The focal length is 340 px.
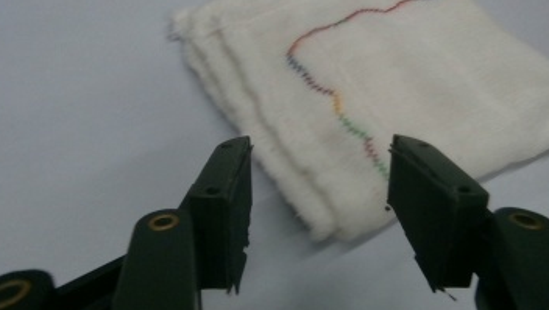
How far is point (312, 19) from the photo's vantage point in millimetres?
178

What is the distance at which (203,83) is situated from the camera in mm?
169

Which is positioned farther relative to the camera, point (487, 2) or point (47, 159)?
point (487, 2)

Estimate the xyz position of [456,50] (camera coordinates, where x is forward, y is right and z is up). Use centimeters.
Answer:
(17.7, 9.8, 5.6)

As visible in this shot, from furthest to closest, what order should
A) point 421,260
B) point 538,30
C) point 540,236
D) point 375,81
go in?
point 538,30, point 375,81, point 421,260, point 540,236

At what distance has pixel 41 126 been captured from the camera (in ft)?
0.51

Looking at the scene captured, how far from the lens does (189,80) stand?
0.17 meters

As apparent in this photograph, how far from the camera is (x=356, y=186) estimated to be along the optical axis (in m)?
0.14

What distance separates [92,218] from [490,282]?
0.14 meters

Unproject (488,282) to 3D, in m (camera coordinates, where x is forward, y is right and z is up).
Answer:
(0.066, 0.043, -0.025)

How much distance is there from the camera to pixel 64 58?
17.1cm

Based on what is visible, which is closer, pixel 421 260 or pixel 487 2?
pixel 421 260

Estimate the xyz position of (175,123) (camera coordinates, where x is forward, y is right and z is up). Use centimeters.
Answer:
(15.8, -4.6, 1.5)

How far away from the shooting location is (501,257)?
2.39 inches

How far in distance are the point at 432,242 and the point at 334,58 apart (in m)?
0.11

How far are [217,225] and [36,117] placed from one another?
0.430 feet

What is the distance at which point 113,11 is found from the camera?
7.32 inches

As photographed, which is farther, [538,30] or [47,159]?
[538,30]

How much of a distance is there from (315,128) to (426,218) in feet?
0.26

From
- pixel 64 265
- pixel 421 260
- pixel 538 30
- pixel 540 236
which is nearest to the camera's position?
pixel 540 236

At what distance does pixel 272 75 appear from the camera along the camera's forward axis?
163mm

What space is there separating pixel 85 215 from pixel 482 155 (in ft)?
0.57

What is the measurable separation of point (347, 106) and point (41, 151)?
0.14 meters
